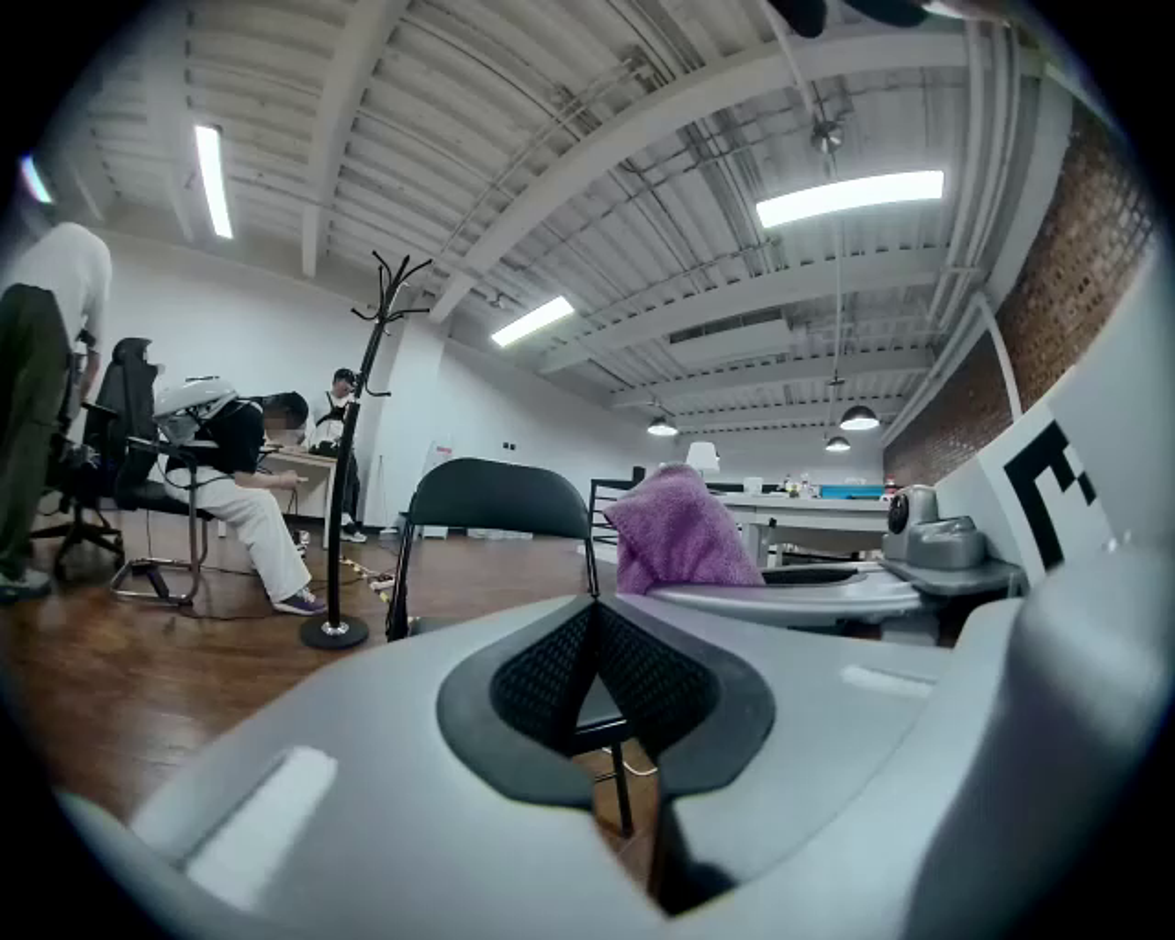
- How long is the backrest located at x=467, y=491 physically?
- Approximately 40.9 centimetres.
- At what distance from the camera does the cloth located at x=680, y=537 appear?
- Approximately 12.3 centimetres.
